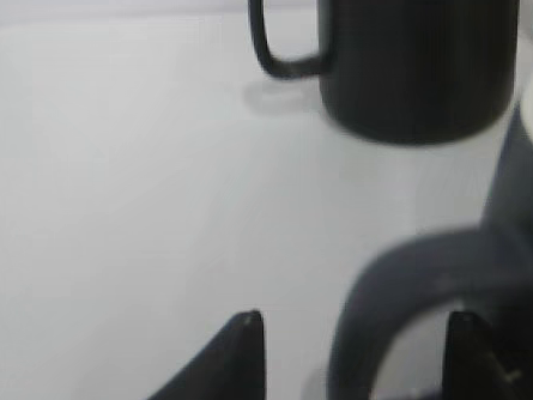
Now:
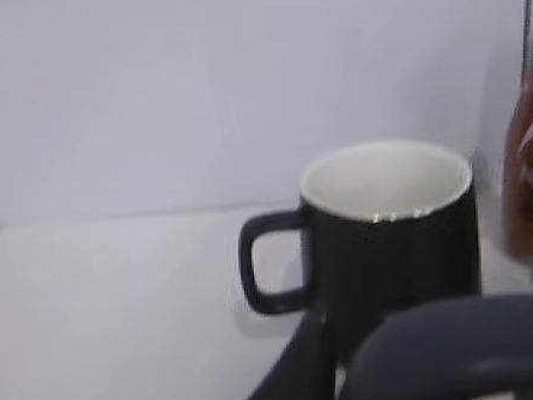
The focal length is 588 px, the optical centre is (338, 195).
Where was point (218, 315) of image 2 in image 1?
[227, 96]
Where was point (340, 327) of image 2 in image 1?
[361, 85]
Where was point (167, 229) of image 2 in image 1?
[168, 27]
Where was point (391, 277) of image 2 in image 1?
[421, 16]
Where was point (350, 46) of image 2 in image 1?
out of view
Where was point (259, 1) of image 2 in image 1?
out of view
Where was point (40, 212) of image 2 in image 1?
[31, 9]
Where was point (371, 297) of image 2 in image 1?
[398, 43]
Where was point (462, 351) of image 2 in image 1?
on the gripper
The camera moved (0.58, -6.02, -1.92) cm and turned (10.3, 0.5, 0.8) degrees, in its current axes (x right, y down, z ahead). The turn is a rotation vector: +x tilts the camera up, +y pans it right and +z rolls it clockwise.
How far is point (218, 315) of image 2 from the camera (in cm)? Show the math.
Match in image 1: (227, 96)
Lens distortion: small
Corrected for the turn = (227, 96) rotated by (-10.3, -0.5, -0.8) degrees = (223, 204)
Disparity in y = 204 - 315 = -111 px
Pixels from centre = 204 - 195 = 9 px
Depth = (focal length · move down - pixels from centre · move ahead) / disparity = (588 · (-6.02) - 9 · (-1.92)) / (-111) = (-3539.76 - (-17.28)) / (-111) = -3522.48 / (-111) = 31.7 cm
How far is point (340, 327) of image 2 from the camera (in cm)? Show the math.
Match in image 1: (361, 85)
Lens distortion: small
Corrected for the turn = (361, 85) rotated by (-10.3, -0.5, -0.8) degrees = (355, 192)
Disparity in y = 192 - 327 = -135 px
Pixels from centre = 192 - 195 = -3 px
Depth = (focal length · move down - pixels from centre · move ahead) / disparity = (588 · (-6.02) - (-3) · (-1.92)) / (-135) = (-3539.76 - 5.76) / (-135) = -3545.52 / (-135) = 26.3 cm
